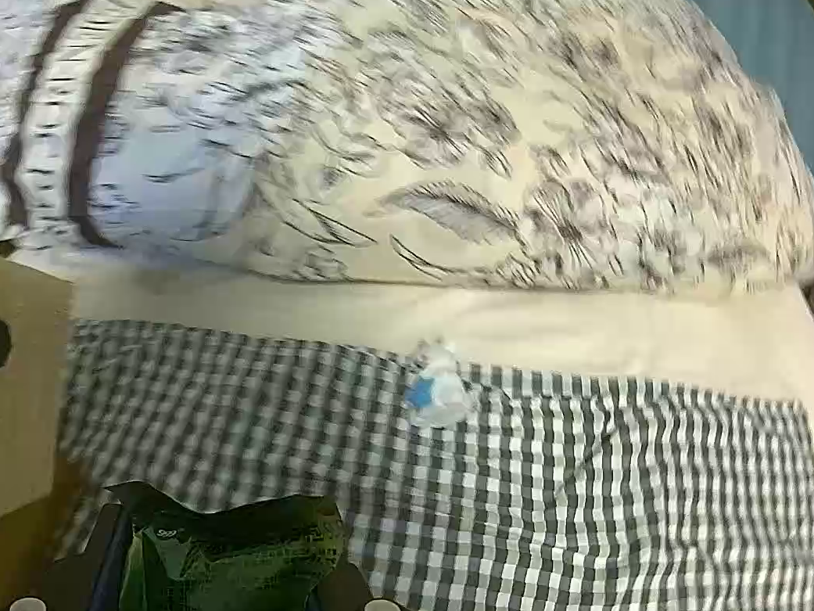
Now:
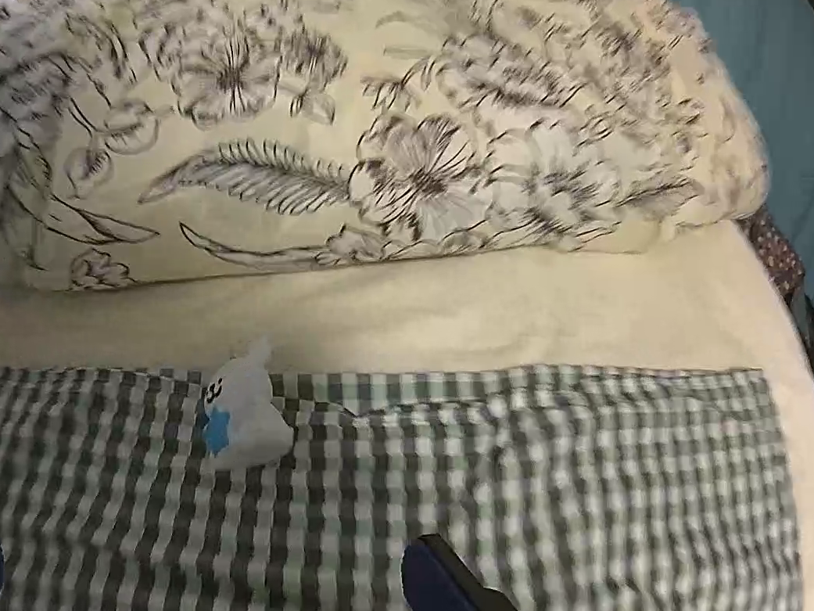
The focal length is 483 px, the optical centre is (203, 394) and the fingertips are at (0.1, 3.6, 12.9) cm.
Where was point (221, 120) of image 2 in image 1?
[432, 162]
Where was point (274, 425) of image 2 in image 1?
[460, 396]
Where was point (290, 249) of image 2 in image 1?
[469, 269]
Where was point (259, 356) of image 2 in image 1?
[450, 343]
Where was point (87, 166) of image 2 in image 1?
[324, 179]
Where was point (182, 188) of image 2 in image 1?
[398, 209]
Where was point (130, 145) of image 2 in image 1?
[362, 169]
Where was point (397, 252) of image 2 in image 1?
[543, 282]
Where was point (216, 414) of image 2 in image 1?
[421, 382]
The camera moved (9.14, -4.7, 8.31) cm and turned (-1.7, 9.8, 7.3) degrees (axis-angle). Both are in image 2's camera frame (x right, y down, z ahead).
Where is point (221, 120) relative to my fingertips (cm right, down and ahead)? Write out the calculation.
Match in image 1: (432, 162)
Lens distortion: too large to triangulate
Estimated depth ≈ 26.6 cm
Right of the camera ≈ 1.1 cm
Down from the camera ≈ -17.1 cm
Offset = (right, down, depth) - fingertips = (1.1, -17.1, 26.6) - (0.1, 3.6, 12.9) = (1.0, -20.7, 13.7) cm
If I closed now, would that point be between the fingertips? no
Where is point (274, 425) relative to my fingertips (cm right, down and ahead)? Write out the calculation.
Match in image 1: (460, 396)
Lens distortion: too large to triangulate
Estimated depth ≈ 25.6 cm
Right of the camera = (x - centre x) × depth / focal length = (274 - 203) × 25.6 / 483 = 3.8 cm
Down from the camera = (y - centre y) × depth / focal length = (425 - 394) × 25.6 / 483 = 1.6 cm
Offset = (right, down, depth) - fingertips = (3.8, 1.6, 25.6) - (0.1, 3.6, 12.9) = (3.7, -2.0, 12.7) cm
If I closed now, would that point be between the fingertips? no
